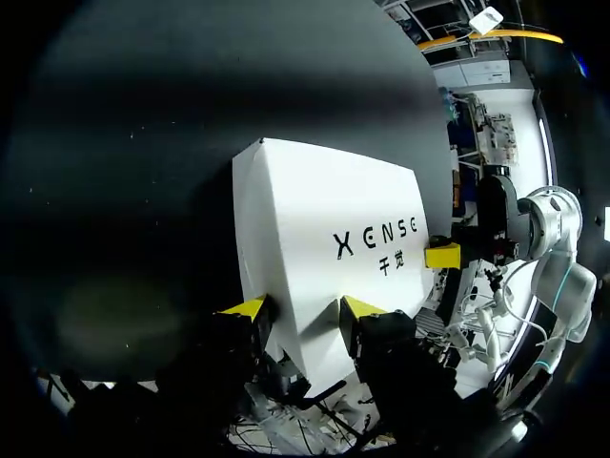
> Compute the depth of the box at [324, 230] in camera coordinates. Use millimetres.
about 114 mm
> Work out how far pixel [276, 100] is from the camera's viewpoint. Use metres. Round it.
about 0.14 m
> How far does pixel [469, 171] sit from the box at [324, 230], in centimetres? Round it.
about 457 cm
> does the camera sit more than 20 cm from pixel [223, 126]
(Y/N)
N
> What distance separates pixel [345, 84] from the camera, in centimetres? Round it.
about 19 cm
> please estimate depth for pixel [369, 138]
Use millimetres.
about 219 mm
